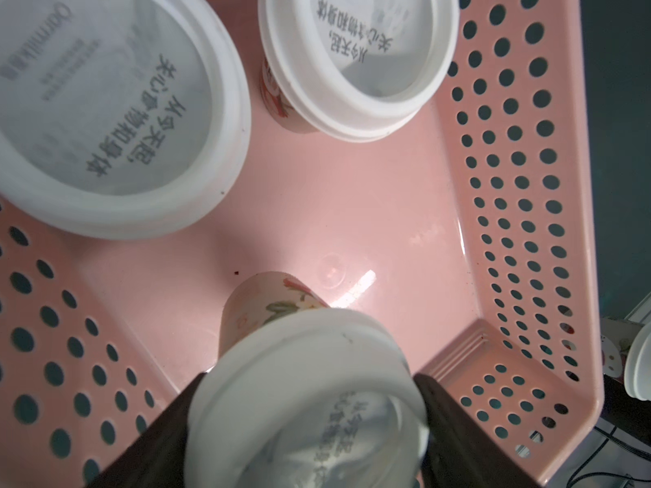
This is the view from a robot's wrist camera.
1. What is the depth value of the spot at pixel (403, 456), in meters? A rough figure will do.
0.08
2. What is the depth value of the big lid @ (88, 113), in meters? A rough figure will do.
0.06
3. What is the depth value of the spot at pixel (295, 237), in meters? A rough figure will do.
0.17
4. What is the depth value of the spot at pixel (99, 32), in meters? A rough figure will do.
0.06
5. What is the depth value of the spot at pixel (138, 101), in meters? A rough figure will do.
0.07
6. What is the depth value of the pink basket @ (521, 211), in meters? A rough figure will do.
0.18
